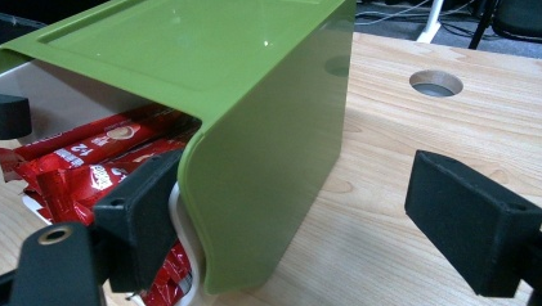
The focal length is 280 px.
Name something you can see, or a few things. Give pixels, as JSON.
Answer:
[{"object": "sachets", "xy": [80, 167]}]

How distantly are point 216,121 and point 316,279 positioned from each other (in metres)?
0.132

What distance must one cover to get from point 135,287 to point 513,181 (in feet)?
0.809

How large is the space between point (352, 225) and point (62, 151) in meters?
0.178

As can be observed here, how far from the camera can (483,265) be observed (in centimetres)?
6.8

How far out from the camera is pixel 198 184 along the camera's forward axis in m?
0.080

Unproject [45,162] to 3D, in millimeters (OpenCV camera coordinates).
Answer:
(-111, 5, 136)

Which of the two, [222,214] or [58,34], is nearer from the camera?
[222,214]

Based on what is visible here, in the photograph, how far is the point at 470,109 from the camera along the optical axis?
0.257 m

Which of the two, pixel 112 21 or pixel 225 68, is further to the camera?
pixel 112 21

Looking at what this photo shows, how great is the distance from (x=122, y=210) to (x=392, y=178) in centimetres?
19.9

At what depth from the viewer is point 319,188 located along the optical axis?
0.686ft

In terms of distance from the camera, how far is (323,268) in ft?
0.567

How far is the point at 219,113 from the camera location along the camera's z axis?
79 millimetres

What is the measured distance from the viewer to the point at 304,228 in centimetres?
19.3

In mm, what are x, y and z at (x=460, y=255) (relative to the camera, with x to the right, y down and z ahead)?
(51, 28, 75)

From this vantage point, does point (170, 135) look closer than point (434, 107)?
Yes

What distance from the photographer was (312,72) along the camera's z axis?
0.127 m
